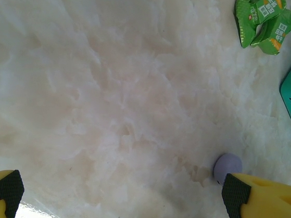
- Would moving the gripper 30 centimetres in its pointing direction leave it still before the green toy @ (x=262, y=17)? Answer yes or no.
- No
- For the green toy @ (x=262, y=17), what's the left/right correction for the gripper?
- Right 18.8 centimetres
